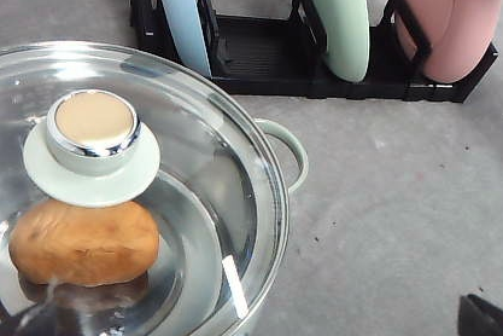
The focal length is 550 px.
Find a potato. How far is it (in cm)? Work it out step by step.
Location: (85, 247)
Edges: (10, 241), (158, 245)
Size in pixels = √((158 - 10)² + (245 - 241)²) = 148 px
Actual size ≈ 9.3 cm
Depth = focal length × actual size / size in pixels = 550 × 9.3 / 148 = 34.6 cm
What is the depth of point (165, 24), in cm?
53.7
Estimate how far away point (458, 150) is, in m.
0.642
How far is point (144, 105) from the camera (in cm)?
40.9
